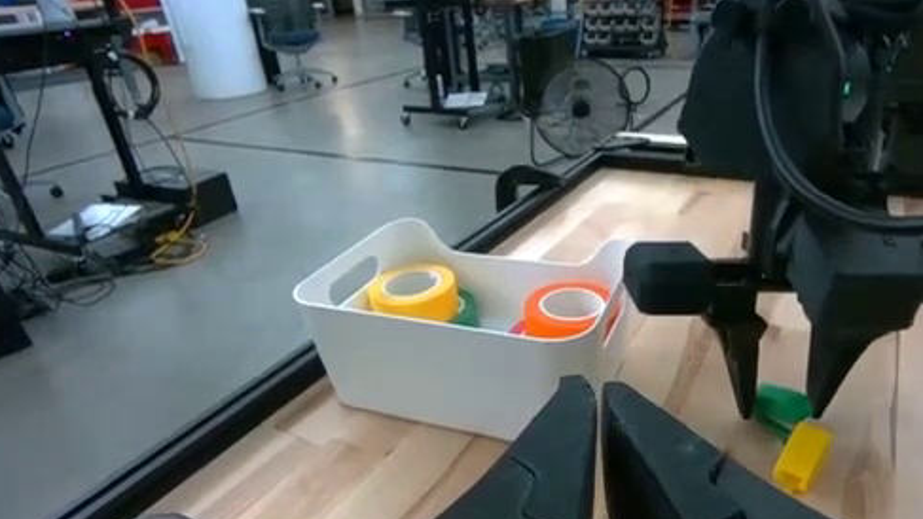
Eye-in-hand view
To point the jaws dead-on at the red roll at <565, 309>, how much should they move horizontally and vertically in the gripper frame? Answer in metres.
Right 0.006 m, then down 0.089 m.
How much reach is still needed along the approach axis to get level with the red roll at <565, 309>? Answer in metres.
0.281 m.
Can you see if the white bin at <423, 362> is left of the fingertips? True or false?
True.
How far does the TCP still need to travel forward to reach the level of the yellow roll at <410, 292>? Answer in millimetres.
323 mm.
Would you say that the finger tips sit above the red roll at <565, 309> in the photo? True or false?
False.
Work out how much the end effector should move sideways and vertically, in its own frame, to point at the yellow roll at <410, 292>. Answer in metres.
Left 0.105 m, then down 0.092 m.
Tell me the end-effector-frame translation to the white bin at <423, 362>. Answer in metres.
Left 0.078 m, then down 0.100 m, then forward 0.222 m.
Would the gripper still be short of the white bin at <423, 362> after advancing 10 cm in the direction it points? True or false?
True.
